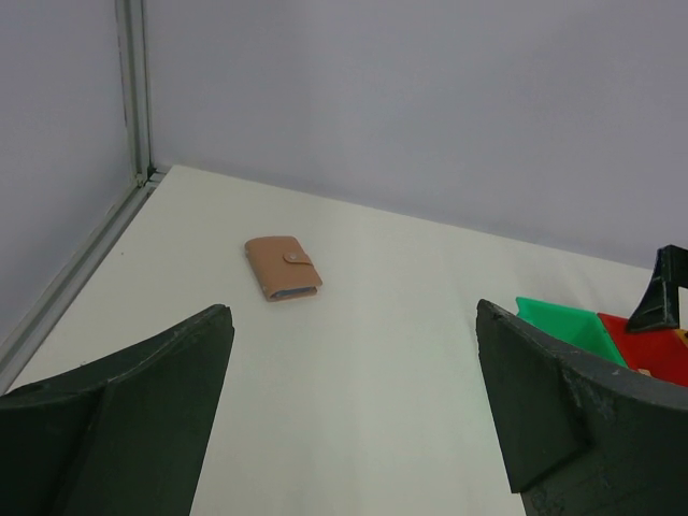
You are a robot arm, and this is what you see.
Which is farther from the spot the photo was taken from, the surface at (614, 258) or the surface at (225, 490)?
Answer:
the surface at (614, 258)
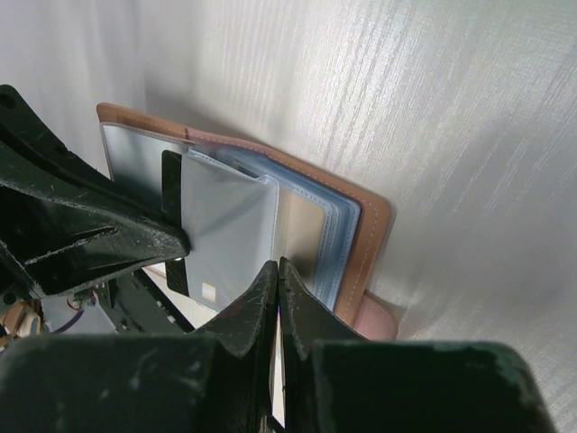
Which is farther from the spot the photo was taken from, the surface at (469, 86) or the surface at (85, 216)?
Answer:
the surface at (85, 216)
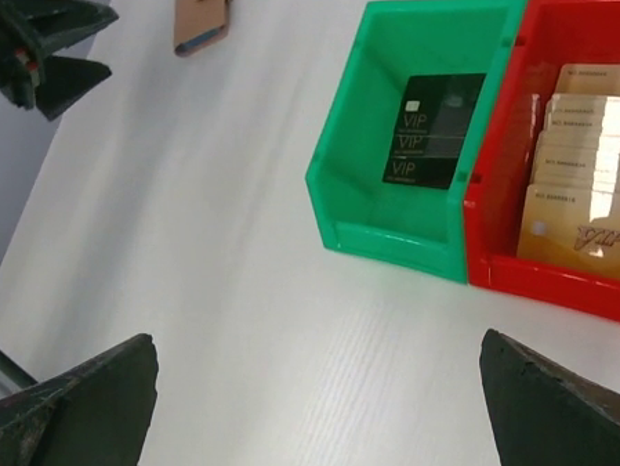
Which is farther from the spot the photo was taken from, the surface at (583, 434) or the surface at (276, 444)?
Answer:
the surface at (276, 444)
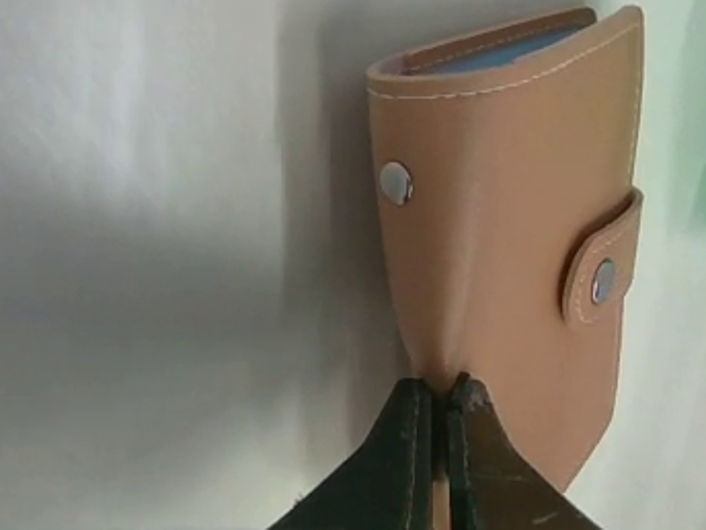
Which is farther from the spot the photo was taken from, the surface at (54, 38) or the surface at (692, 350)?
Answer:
the surface at (692, 350)
